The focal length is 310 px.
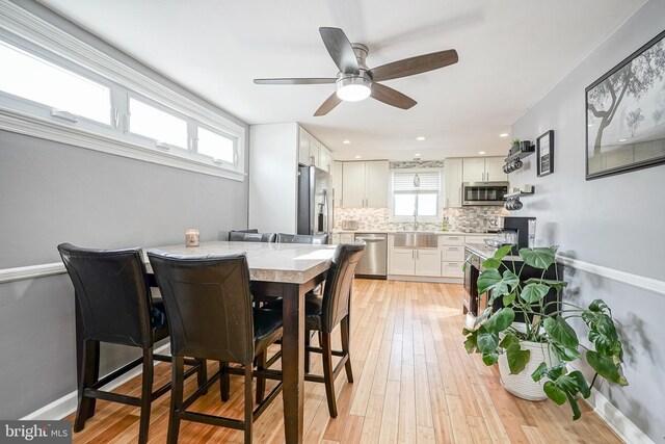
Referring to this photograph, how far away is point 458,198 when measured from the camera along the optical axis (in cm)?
582

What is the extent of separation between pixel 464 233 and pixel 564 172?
3080mm

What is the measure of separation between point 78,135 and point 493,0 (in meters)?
2.50

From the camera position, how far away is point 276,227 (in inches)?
153

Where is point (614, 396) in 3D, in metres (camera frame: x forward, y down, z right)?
(1.75, 1.00, 1.61)

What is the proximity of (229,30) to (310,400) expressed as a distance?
2.40m

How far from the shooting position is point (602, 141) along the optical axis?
1912mm

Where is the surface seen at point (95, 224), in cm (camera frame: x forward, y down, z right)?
(199, 1, -154)

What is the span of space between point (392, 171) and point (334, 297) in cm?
500

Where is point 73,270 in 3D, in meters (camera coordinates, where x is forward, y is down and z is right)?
(1.51, 0.24, -1.27)

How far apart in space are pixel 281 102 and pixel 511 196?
2.73 metres

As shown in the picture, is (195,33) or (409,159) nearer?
(195,33)

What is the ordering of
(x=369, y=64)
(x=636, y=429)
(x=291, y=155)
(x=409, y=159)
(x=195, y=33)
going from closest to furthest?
(x=636, y=429), (x=195, y=33), (x=369, y=64), (x=291, y=155), (x=409, y=159)

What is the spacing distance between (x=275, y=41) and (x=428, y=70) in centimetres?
102

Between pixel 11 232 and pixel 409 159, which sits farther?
pixel 409 159

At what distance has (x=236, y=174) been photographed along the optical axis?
3.66 m

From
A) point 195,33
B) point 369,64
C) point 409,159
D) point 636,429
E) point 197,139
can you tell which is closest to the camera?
point 636,429

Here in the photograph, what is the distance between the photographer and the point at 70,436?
5.22 ft

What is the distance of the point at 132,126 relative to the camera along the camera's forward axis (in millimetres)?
2305

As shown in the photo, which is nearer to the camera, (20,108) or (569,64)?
(20,108)

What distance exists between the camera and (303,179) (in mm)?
3889

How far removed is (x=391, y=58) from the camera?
2.24 metres

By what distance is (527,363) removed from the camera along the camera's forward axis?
1919mm
